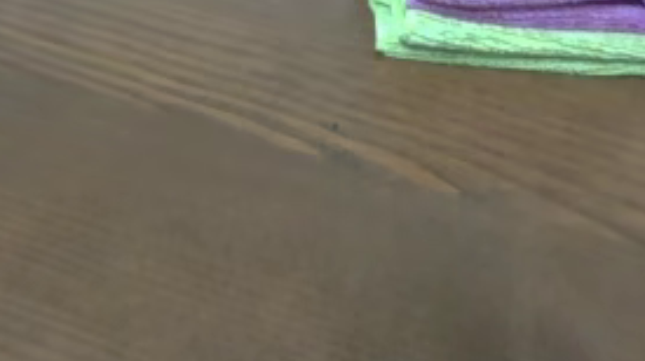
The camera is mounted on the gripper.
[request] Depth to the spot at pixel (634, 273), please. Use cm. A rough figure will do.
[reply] That's 29 cm.
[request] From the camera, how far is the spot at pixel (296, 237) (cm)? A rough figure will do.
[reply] 30 cm from the camera.
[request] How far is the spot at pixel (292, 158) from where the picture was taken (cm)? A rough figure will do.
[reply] It's 33 cm away.
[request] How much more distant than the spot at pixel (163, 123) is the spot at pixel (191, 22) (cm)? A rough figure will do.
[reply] 6 cm, approximately.
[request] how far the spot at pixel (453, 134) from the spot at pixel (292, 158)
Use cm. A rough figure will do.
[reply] They're about 8 cm apart.
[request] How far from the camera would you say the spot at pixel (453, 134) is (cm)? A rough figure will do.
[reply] Around 35 cm.
